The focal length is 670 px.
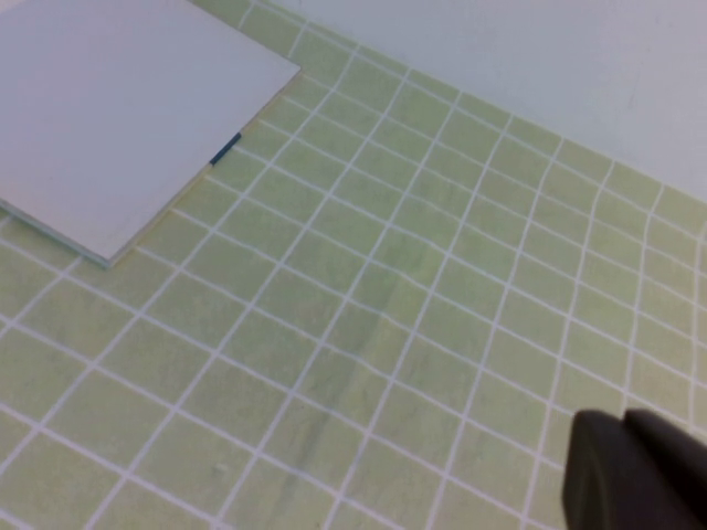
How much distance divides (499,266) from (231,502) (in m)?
0.261

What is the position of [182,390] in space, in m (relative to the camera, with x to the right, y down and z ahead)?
(-0.089, 0.058, 0.355)

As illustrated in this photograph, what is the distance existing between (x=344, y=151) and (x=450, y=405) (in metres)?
0.219

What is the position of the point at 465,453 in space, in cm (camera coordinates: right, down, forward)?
(6.6, 9.9, 38.4)

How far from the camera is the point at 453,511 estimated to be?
359 millimetres

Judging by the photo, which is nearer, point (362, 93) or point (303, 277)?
point (303, 277)

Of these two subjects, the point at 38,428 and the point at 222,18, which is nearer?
the point at 38,428

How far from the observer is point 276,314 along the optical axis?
1.323 feet

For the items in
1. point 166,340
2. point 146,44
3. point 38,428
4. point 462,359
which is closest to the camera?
point 38,428

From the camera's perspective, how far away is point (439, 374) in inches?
16.22

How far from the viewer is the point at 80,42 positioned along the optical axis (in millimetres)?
497

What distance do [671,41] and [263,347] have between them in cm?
39.0

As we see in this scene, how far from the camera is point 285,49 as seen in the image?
0.568 meters

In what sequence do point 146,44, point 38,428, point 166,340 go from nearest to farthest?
point 38,428 → point 166,340 → point 146,44

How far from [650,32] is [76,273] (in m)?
0.446

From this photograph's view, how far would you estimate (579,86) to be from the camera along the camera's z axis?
56.1 cm

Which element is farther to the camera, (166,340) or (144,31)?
(144,31)

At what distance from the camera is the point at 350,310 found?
1.385ft

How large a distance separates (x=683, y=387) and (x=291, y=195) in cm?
30.3

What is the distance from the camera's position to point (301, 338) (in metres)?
0.398

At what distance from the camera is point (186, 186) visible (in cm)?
44.5

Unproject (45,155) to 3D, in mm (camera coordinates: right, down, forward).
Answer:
(-191, -78, 423)

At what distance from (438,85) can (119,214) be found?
12.14 inches
